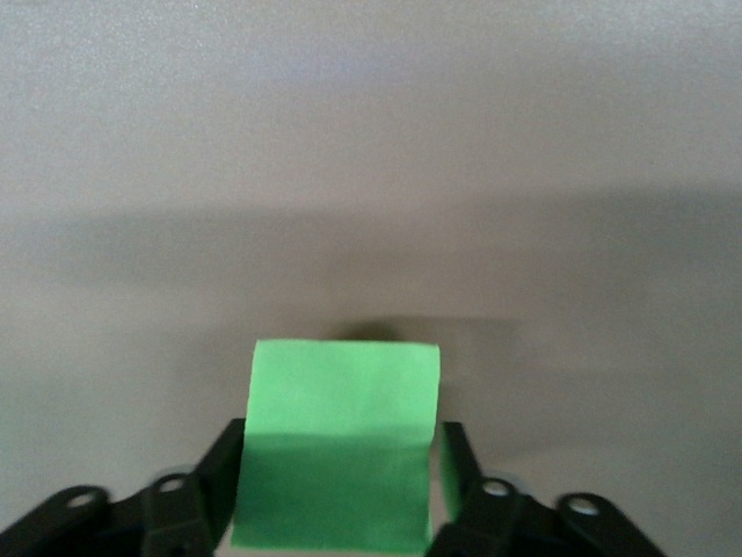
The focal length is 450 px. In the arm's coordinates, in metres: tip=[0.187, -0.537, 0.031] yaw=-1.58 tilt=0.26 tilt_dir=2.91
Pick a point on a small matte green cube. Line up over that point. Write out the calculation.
Small matte green cube: at (336, 458)
Where the gripper would land: (346, 453)
Offset right in the picture ≈ 0.001 m
Offset up in the picture ≈ 0.021 m
Picture right, in the arm's axes = (cos(yaw), sin(yaw)) = (cos(-1.58), sin(-1.58)) = (-0.009, -1.000)
Picture up, in the arm's axes = (-sin(yaw), cos(yaw)) = (1.000, -0.009)
Move = offset right * picture right + offset up * picture up = 0.001 * (-0.009, -1.000) + 0.021 * (1.000, -0.009) = (0.021, -0.001) m
New position = tip + move = (0.187, -0.537) + (0.021, -0.001) = (0.208, -0.538) m
Distance to move = sqrt(0.021^2 + (-0.001)^2) = 0.021 m
Lined up to begin with (within 0.02 m)? 0.021 >= 0.02, so no
